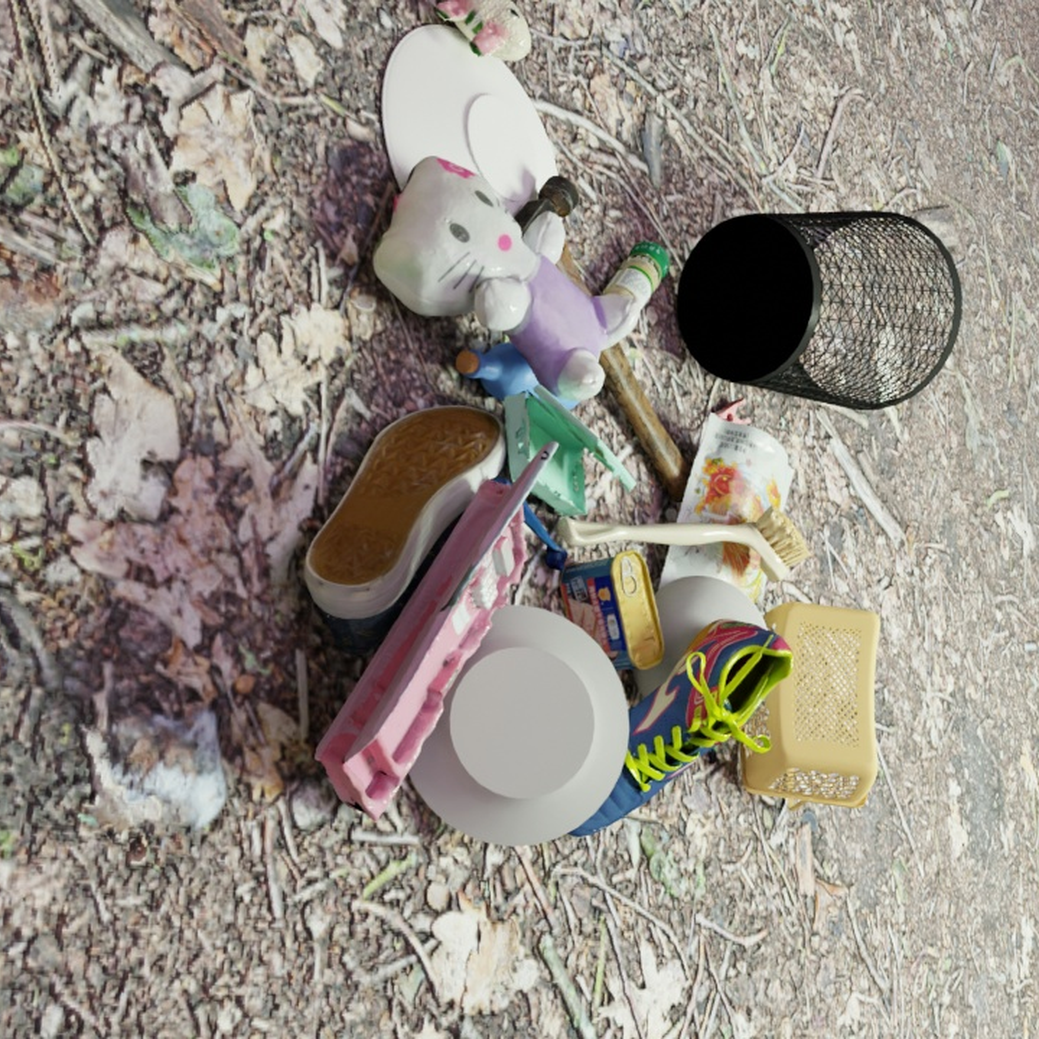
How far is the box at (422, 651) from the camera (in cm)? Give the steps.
Edge pixels: (555, 444), (338, 797)
True span ≈ 27.0 cm
Apparent span = √((555 - 338)² + (797 - 444)²) = 414 px
Focal length ≈ 1320 px
Depth = focal length · true span / apparent span = 1320 · 27.0 / 414 = 86.1 cm
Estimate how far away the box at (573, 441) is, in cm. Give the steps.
Edge pixels: (525, 391), (629, 490)
True span ≈ 11.3 cm
Apparent span = √((629 - 525)² + (490 - 391)²) = 144 px
Depth = focal length · true span / apparent span = 1320 · 11.3 / 144 = 103.6 cm
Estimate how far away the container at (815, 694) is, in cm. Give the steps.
Edge pixels: (810, 604), (810, 802)
True span ≈ 19.6 cm
Apparent span = 802 - 604 = 198 px
Depth = focal length · true span / apparent span = 1320 · 19.6 / 198 = 130.7 cm
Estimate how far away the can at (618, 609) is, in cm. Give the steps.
Edge pixels: (620, 552), (620, 670)
True span ≈ 9.9 cm
Apparent span = 670 - 552 = 118 px
Depth = focal length · true span / apparent span = 1320 · 9.9 / 118 = 110.7 cm
